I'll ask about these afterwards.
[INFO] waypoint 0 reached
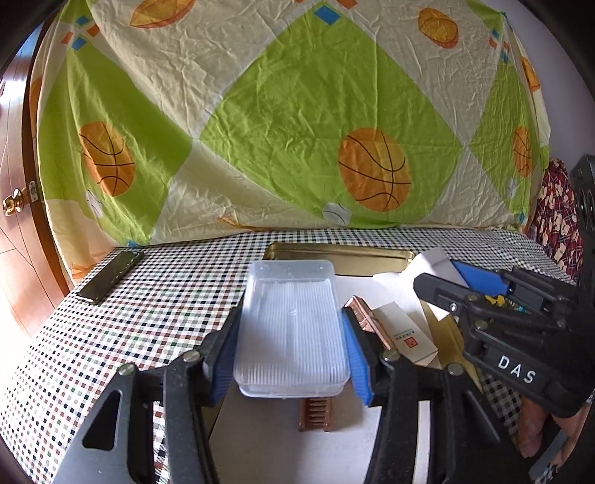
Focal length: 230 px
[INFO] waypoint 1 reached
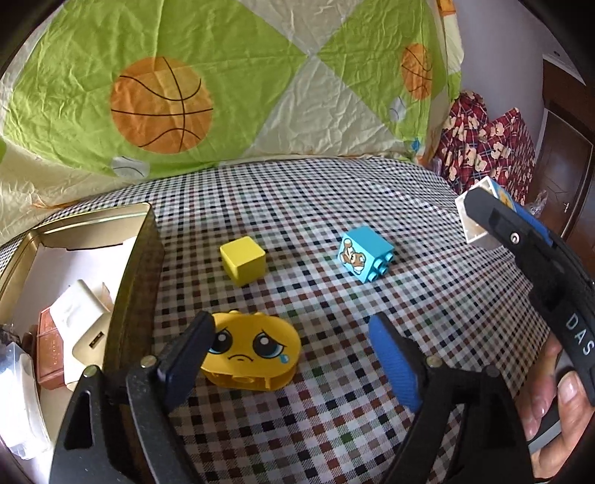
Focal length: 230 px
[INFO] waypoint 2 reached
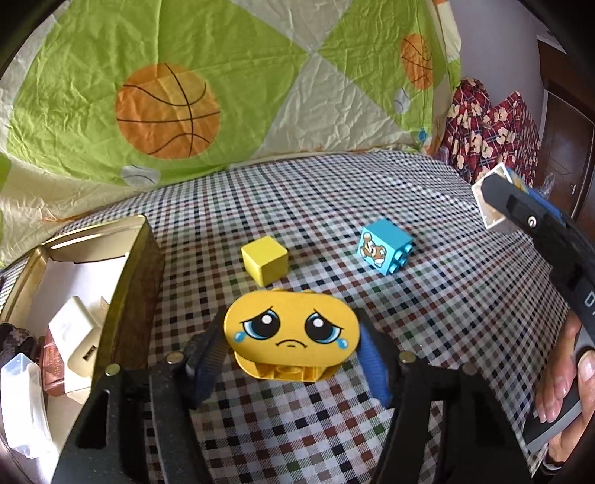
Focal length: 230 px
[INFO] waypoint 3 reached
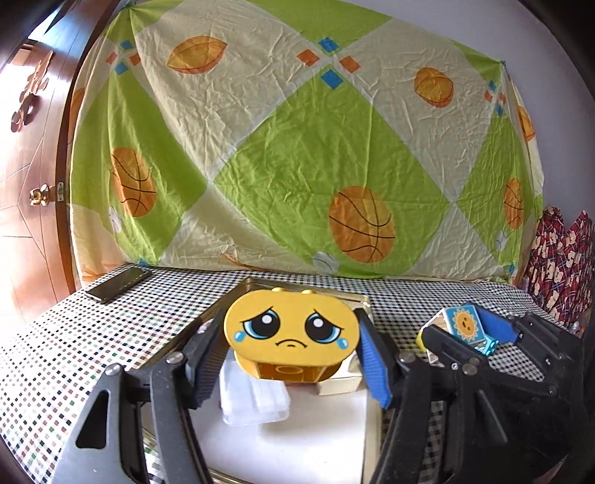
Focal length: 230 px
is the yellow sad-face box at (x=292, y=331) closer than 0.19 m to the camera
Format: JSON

{"value": true}

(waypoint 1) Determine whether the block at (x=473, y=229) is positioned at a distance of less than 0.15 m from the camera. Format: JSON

{"value": true}

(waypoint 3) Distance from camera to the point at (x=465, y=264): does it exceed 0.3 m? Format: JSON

{"value": true}

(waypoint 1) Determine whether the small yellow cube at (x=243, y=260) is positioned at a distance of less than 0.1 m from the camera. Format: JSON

{"value": false}

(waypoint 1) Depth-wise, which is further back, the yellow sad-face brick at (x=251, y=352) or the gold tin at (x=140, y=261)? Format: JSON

{"value": "gold tin"}

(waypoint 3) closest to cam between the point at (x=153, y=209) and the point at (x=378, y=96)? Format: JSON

{"value": "point at (x=378, y=96)"}

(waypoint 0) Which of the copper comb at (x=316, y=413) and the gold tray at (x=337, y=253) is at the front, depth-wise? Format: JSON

{"value": "copper comb"}

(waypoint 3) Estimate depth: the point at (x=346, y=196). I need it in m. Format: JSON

{"value_m": 0.432}

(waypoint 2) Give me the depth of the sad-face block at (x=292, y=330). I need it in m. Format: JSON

{"value_m": 0.095}

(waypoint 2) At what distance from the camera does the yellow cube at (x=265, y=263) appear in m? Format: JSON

{"value_m": 0.172}

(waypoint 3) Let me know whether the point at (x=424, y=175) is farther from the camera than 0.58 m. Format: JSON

{"value": false}

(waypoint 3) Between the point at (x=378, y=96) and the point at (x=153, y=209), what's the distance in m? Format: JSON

{"value_m": 0.545}

